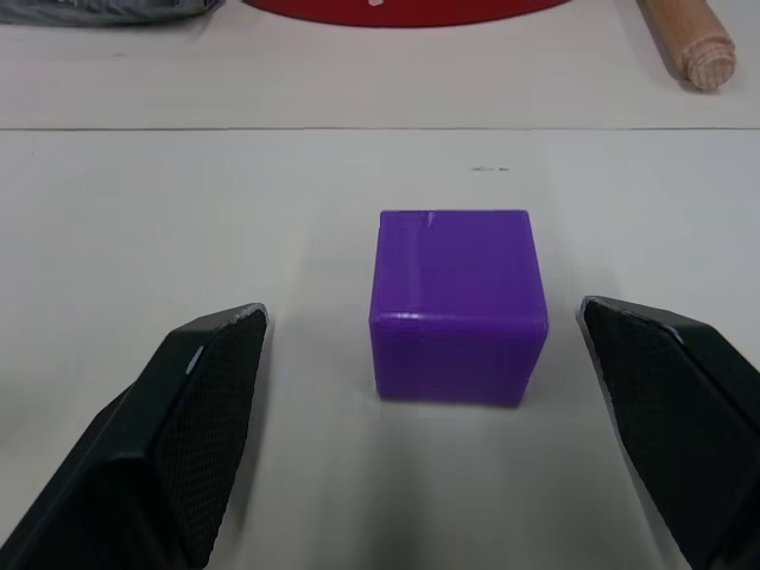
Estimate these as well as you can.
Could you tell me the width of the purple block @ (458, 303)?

Best guess: 3.0 cm.

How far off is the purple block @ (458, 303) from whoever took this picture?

Close to 8.0 cm.

